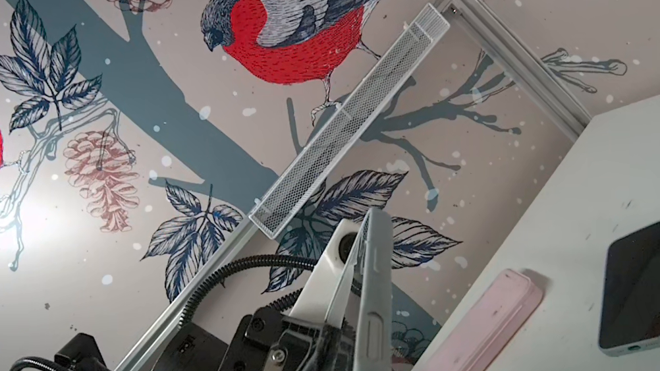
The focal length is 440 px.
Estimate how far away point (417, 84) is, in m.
0.852
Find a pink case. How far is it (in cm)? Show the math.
Location: (507, 304)
Edge pixels: (459, 322), (497, 353)
Size in the image = sqrt((497 - 459)**2 + (353 - 322)**2) = 49 px
Real size ~ 7.1 cm
Distance from the camera = focal length * real size / size in the image = 440 * 7.1 / 49 = 63.8 cm
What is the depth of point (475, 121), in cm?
86.8
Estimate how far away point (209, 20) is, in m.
0.792
